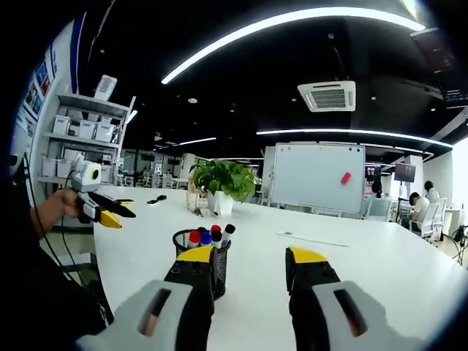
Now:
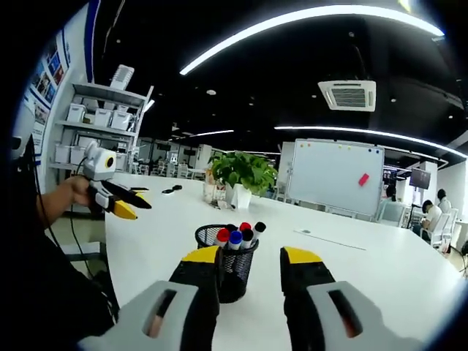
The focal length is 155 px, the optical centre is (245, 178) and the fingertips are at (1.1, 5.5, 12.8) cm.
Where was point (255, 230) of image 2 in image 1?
[225, 232]
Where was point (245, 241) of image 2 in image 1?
[215, 242]
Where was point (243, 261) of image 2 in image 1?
[219, 261]
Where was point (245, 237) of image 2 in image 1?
[215, 238]
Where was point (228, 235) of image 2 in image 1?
[199, 237]
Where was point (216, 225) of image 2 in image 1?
[193, 229]
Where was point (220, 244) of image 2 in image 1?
[193, 244]
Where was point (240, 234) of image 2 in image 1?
[209, 235]
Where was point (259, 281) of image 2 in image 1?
[237, 282]
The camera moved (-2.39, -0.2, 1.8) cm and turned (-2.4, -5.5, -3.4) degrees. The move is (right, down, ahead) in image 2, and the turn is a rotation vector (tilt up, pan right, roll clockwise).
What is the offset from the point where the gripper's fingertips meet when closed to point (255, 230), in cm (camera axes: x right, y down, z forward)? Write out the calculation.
In image 1: (225, 232)
Lens distortion: too large to triangulate
Depth by eye: about 19.2 cm
Right of the camera: about 1.3 cm
Down from the camera: about 6.8 cm
Offset = (right, down, depth) - fingertips = (1.3, 6.8, 19.2) - (1.1, 5.5, 12.8) = (0.2, 1.3, 6.4) cm
Would closing now pinch that exact spot? no
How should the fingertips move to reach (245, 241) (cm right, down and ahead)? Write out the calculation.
In image 1: (215, 242)
Lens distortion: too large to triangulate
Depth by eye: about 16.8 cm
Right of the camera: about 0.0 cm
Down from the camera: about 7.3 cm
Offset = (right, down, depth) - fingertips = (0.0, 7.3, 16.8) - (1.1, 5.5, 12.8) = (-1.1, 1.8, 4.0) cm
Would closing now pinch that exact spot? no
